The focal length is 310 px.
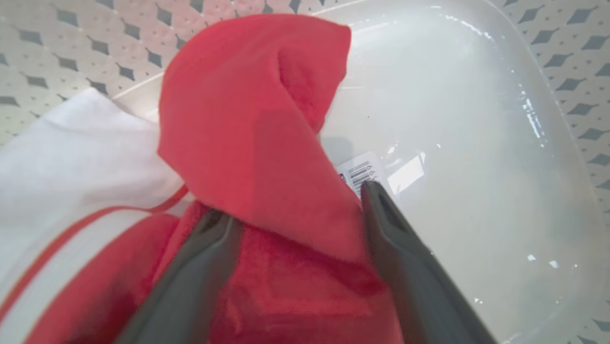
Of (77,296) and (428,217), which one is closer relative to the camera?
(77,296)

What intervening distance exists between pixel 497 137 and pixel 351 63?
7.7 centimetres

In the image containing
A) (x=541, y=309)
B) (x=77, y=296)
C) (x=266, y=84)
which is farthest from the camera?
(x=541, y=309)

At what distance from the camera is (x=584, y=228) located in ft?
0.436

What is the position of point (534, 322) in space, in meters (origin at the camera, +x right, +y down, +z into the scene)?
(0.107, 0.070, 0.137)

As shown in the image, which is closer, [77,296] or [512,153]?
[77,296]

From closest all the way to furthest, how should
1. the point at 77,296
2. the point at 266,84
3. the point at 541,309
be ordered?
the point at 77,296 → the point at 266,84 → the point at 541,309

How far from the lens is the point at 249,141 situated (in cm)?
9.1

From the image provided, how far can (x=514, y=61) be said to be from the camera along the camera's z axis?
0.133m

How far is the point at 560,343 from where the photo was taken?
12.8 cm

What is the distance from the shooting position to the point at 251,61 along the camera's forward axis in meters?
0.096

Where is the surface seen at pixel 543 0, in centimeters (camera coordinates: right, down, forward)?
(9.5, -6.8, 11.5)

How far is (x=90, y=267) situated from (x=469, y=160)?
0.148 m

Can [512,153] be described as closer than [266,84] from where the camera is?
No

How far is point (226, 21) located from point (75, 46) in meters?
0.050

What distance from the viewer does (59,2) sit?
0.266 ft

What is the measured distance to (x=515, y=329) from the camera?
0.138 metres

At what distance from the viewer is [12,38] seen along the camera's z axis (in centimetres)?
8.1

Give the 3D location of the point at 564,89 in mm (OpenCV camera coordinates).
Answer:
(111, -35, 124)

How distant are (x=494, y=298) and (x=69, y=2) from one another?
0.196m

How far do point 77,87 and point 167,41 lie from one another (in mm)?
36

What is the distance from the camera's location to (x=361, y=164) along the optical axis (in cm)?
14.3
